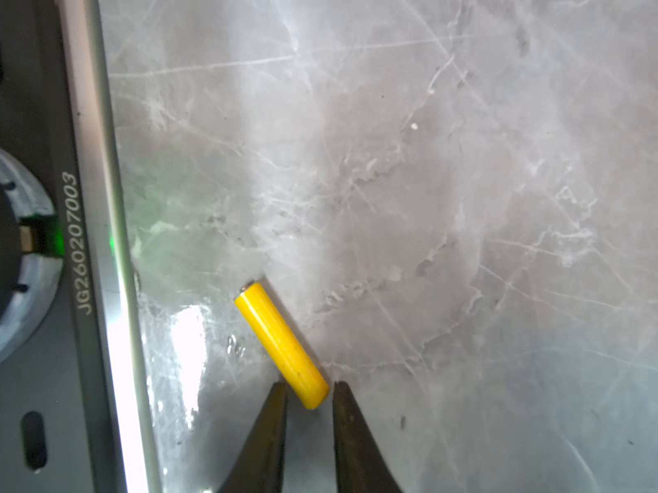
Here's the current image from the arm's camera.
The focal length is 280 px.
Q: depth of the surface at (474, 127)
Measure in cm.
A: 11.9 cm
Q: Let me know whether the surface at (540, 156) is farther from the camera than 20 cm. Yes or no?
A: No
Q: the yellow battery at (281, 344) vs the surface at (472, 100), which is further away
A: The surface at (472, 100)
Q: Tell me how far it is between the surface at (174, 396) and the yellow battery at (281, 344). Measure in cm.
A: 4.0 cm
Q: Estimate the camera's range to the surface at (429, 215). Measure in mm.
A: 113 mm
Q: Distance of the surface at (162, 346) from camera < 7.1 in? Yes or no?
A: Yes
